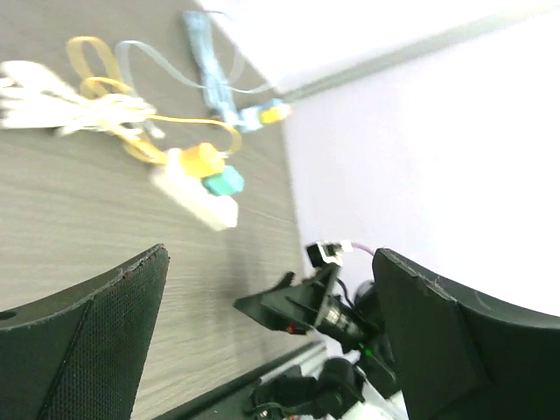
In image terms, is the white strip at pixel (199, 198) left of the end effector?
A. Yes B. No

A

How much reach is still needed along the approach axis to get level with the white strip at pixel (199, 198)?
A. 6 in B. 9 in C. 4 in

B

